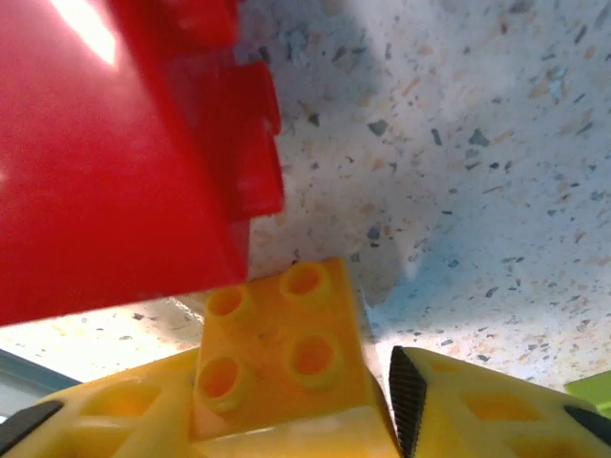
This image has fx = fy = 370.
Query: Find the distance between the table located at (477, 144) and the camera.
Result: about 0.06 m
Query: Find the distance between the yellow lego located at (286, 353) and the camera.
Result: about 0.06 m
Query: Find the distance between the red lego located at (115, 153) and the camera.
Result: about 0.03 m
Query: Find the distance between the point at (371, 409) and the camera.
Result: about 0.06 m
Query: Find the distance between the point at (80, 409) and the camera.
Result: about 0.06 m
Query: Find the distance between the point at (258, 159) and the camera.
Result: about 0.03 m
